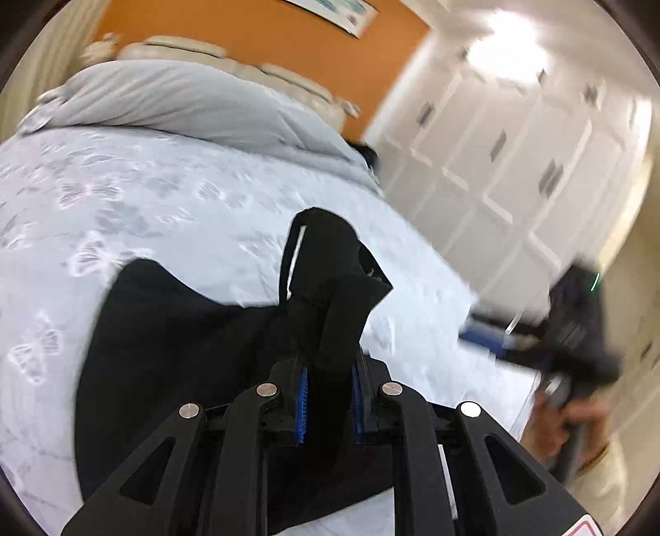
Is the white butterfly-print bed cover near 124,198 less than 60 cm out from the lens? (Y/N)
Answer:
Y
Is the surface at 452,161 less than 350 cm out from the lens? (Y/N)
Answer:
Y
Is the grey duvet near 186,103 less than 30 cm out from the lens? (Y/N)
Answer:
N
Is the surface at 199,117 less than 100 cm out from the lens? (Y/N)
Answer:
Y
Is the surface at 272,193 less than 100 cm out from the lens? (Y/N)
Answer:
Y
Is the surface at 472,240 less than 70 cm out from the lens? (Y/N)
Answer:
N
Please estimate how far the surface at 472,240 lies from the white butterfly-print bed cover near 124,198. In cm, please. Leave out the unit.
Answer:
171.1
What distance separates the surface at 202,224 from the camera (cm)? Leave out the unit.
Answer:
38.4
